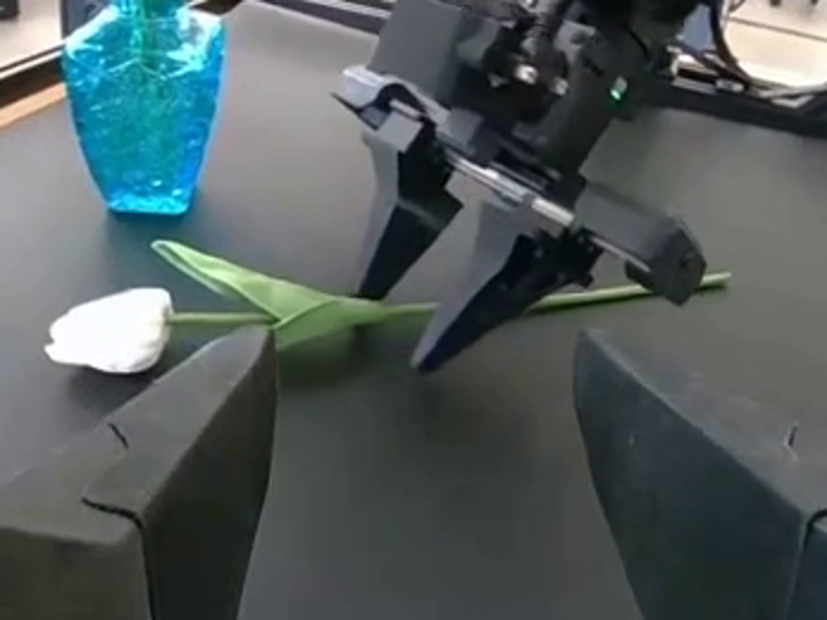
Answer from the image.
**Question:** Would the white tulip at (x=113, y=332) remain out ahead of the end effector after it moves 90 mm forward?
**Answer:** yes

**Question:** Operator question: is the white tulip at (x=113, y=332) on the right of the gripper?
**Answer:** no

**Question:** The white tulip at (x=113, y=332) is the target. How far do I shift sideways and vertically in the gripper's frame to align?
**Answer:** left by 109 mm, down by 83 mm

